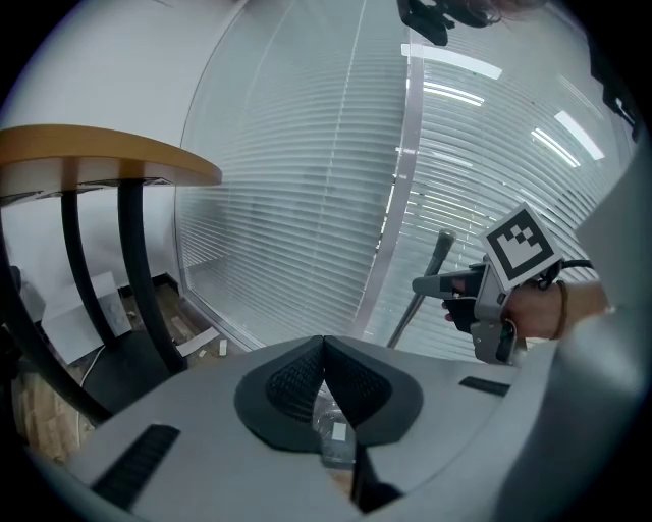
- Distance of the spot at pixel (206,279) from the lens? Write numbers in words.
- Twenty-four inches.
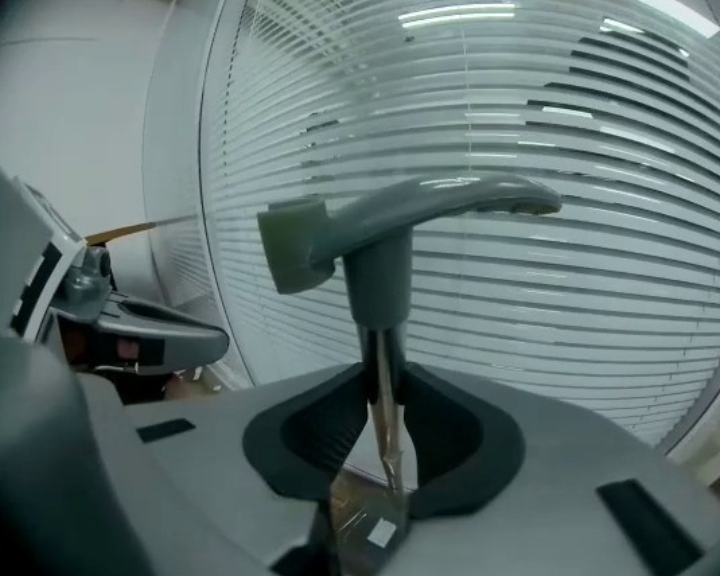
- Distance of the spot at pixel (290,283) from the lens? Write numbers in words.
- Three inches.
